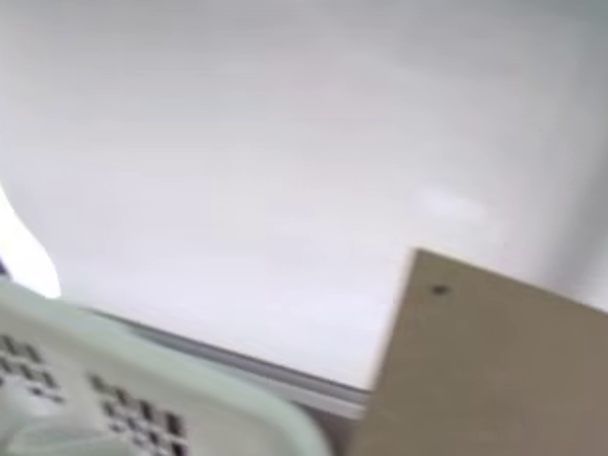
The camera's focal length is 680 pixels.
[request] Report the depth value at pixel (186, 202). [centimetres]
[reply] That's 56.4 cm.
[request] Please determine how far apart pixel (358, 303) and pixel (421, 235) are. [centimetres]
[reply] Best guess: 12.1 cm.
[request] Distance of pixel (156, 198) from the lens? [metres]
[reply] 0.576 m from the camera.
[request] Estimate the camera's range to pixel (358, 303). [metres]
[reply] The depth is 0.598 m.
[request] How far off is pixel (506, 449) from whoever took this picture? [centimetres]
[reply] About 35.9 cm from the camera.
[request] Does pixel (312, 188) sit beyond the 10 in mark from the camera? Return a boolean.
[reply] true
